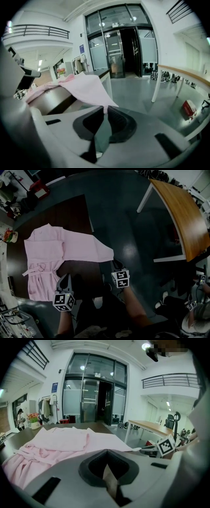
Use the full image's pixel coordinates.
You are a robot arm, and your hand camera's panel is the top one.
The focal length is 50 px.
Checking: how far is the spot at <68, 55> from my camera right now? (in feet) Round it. 9 feet
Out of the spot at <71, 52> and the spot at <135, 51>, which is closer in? the spot at <135, 51>
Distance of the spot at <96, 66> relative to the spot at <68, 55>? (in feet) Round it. 7 feet
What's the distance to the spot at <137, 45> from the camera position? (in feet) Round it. 6 feet
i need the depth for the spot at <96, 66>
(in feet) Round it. 9 feet
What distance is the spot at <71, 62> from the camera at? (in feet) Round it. 9 feet
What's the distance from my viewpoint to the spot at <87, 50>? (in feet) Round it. 7 feet
